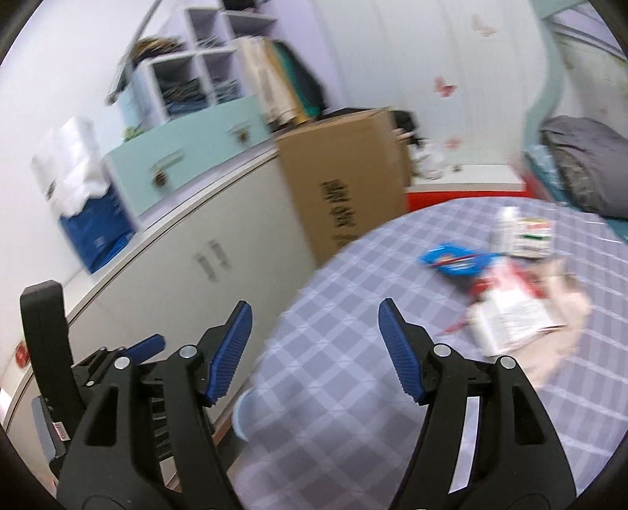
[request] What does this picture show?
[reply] A gripper with blue fingertips is held over a table with a checked cover in a room with cabinets, a cardboard box and a few scattered items.
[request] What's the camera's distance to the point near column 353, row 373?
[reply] About 19.1 cm
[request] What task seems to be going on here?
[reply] Perhaps tidying or picking up items from a table
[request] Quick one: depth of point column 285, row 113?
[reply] About 102.8 cm
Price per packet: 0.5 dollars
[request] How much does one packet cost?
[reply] 0.5 dollars
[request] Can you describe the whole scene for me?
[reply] A table with a checked cover fills much of the view, with some packets and a blue item lying on it. Behind it are pale cabinets, shelves of folded clothes, a brown cardboard box and a white wall with butterfly decorations. Black gripper parts with blue tips reach in from the bottom of the picture.
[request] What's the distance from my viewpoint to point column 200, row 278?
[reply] About 71.7 cm
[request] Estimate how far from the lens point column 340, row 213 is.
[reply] About 102.0 cm
